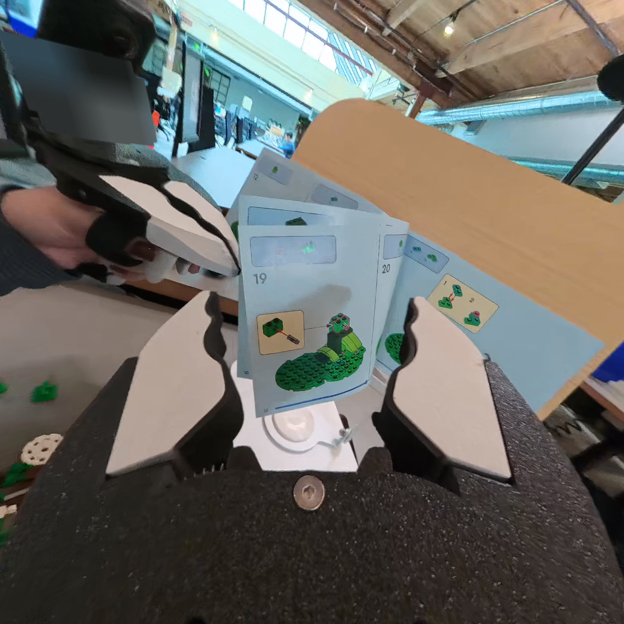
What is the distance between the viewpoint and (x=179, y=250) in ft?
0.515

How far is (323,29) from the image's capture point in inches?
195.81

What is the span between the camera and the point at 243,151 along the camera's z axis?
3293 millimetres

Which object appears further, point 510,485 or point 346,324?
point 346,324

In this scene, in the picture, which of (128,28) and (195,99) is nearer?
(128,28)

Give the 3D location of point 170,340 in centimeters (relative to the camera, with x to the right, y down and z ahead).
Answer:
(-4.9, 1.0, 9.0)

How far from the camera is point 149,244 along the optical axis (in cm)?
16.8

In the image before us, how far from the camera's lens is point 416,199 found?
0.248m

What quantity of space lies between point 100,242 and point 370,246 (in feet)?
0.553

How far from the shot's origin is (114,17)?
5.55 inches

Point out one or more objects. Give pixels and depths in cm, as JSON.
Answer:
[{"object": "instruction booklet", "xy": [304, 324], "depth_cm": 17.1}]

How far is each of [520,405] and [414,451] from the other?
33 millimetres

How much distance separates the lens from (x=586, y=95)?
8.855ft

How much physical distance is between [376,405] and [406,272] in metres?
0.309

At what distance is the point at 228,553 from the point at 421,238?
10.08 inches

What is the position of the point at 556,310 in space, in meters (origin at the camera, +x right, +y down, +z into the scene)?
(0.199, -0.001, 0.213)

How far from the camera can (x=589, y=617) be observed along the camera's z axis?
0.130 ft

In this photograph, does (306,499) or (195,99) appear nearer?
(306,499)
